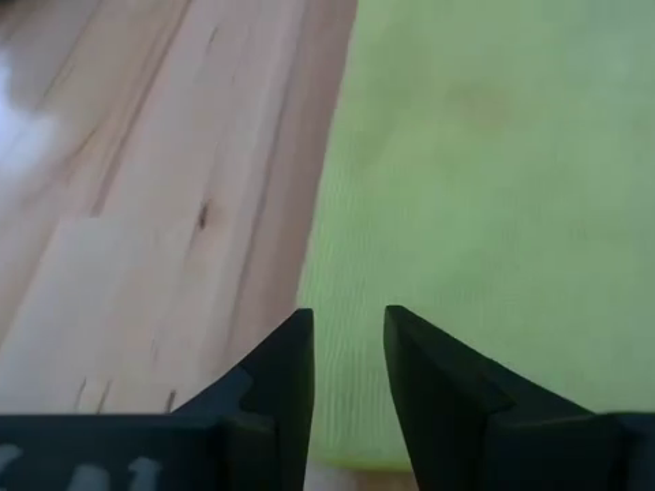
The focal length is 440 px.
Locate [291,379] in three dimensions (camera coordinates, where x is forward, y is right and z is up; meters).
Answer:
(0.070, -0.006, -0.021)

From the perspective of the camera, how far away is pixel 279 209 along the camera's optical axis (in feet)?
0.580

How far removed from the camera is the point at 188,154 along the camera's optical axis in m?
0.202

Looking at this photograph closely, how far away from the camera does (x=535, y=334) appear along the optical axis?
0.129m

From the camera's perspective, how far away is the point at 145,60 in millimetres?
245

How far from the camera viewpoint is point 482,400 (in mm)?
62

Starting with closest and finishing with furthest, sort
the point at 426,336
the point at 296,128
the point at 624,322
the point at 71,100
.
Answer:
the point at 426,336
the point at 624,322
the point at 296,128
the point at 71,100

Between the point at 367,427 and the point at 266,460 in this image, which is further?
the point at 367,427

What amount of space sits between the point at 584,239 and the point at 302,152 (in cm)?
11.0

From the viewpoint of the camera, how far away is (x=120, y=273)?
0.175m

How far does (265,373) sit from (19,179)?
0.702 ft

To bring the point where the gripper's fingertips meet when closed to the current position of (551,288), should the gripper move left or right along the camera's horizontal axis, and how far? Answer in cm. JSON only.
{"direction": "right", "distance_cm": 6.2}

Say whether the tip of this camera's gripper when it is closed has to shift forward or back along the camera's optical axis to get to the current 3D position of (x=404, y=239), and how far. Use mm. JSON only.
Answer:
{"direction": "forward", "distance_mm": 48}

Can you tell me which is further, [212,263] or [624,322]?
[212,263]

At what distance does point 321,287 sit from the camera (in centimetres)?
15.5

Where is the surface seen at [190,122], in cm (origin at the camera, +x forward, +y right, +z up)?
(21.2, -6.7, 6.0)

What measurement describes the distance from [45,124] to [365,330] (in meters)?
0.211

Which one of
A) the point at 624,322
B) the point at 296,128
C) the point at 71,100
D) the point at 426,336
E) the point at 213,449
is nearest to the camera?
the point at 213,449

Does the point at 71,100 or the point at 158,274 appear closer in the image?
the point at 158,274

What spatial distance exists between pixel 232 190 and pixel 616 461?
0.549 feet

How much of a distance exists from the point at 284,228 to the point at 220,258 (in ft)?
0.090

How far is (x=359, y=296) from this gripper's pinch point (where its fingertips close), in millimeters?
42

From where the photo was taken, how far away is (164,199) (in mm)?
191

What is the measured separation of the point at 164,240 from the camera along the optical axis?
0.589 ft

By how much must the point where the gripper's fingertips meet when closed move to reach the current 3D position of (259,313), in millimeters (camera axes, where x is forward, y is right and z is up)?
(46, -29, -4)

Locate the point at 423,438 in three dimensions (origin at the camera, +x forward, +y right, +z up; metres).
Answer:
(0.080, 0.017, -0.035)

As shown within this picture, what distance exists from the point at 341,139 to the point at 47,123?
0.168m
